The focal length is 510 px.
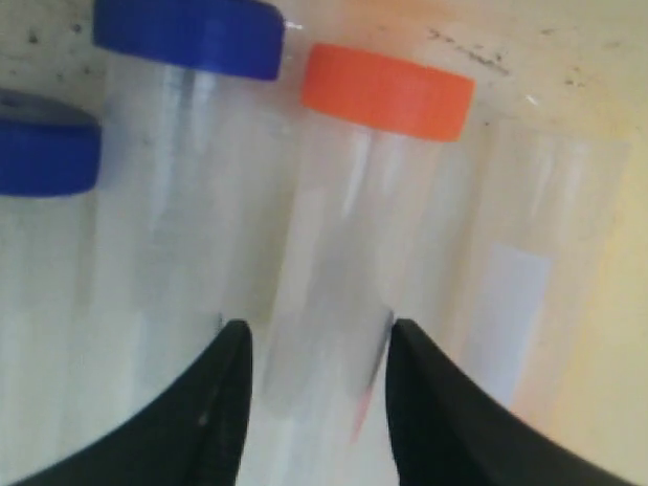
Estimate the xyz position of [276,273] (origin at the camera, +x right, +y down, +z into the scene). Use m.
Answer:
(-0.012, 0.008, 0.129)

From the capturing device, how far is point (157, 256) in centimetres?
11.9

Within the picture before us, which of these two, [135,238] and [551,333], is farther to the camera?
[551,333]

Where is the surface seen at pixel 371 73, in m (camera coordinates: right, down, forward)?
(0.009, -0.031, 0.094)

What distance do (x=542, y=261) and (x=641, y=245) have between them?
0.098 ft

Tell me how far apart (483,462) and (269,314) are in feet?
0.247

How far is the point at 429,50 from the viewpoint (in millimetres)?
119

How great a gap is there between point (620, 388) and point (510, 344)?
0.150 feet

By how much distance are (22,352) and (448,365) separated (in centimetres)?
10.4

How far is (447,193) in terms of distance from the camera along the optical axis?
13.3 centimetres

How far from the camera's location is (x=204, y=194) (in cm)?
11.5

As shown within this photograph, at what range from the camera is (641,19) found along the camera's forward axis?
0.124 m

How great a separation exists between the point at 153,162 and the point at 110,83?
0.74 inches

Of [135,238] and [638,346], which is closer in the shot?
[135,238]

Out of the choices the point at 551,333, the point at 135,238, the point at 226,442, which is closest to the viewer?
the point at 226,442

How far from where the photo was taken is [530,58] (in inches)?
4.85

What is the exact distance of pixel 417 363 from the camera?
96mm

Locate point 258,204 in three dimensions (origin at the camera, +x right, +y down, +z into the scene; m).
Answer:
(-0.016, -0.009, 0.121)

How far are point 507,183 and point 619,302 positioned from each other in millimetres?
55

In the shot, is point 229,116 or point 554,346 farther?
point 554,346

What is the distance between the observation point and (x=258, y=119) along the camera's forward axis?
0.375ft

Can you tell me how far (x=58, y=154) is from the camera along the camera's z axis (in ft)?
0.325

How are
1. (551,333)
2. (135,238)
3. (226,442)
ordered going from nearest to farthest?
(226,442)
(135,238)
(551,333)
